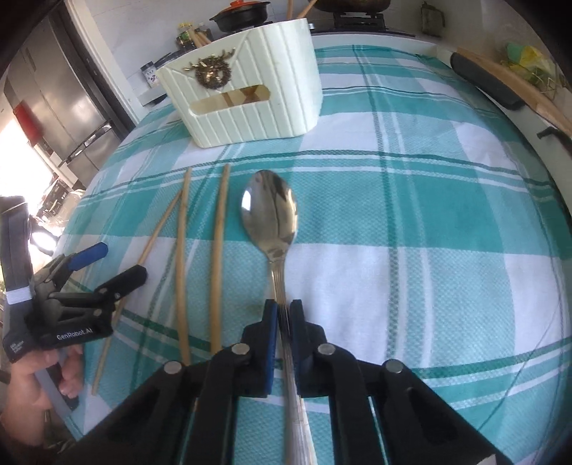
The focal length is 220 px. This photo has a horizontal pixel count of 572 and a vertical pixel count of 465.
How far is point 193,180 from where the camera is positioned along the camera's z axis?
215 mm

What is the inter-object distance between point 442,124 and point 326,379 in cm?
27.4

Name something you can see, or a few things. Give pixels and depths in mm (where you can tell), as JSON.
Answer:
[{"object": "steel refrigerator", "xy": [60, 96]}, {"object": "metal spoon", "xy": [270, 218], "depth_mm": 156}]

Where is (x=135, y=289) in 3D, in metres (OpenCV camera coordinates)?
(-0.131, 0.037, 0.162)

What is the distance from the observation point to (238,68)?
145 millimetres

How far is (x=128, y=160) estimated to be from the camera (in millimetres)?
329

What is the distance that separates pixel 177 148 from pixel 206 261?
0.216 meters

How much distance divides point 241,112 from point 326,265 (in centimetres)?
17.4

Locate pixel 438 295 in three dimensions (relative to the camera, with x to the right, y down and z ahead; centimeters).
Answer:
(9.3, 2.9, 10.5)

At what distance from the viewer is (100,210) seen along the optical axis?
268 millimetres

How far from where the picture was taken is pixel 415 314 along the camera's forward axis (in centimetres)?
10.5

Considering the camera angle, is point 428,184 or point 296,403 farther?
point 428,184

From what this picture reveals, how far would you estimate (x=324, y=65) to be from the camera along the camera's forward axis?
33.3cm

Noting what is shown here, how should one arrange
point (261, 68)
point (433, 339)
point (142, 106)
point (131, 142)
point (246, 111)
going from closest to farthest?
point (433, 339) < point (261, 68) < point (246, 111) < point (131, 142) < point (142, 106)

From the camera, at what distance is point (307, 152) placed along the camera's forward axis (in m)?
0.192

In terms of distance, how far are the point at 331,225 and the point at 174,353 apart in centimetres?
14.3

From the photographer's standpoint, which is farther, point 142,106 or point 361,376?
point 142,106

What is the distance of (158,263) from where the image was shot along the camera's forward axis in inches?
6.71
